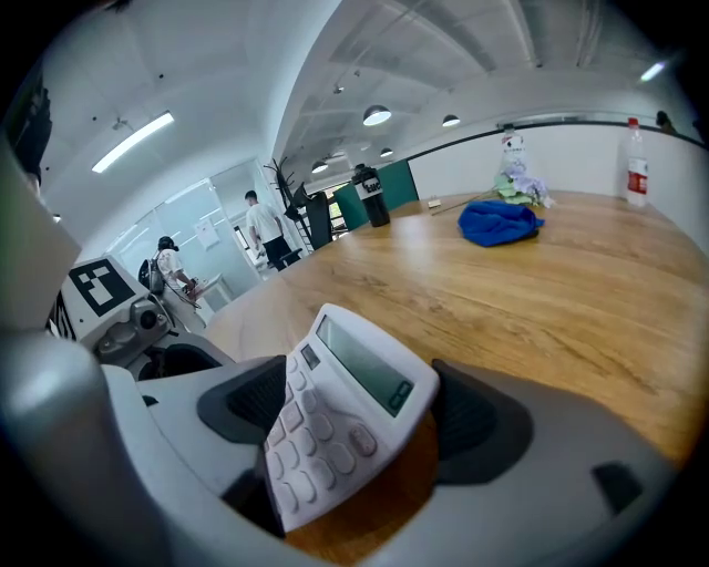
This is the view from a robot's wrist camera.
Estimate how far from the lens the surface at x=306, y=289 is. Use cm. 32.1
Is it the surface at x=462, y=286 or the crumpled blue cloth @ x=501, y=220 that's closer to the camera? surface at x=462, y=286
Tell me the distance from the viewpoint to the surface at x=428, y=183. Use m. 0.699
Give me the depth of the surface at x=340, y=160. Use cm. 493.0
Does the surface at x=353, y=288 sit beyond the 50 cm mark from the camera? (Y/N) N.
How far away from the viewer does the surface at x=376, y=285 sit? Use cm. 23.9
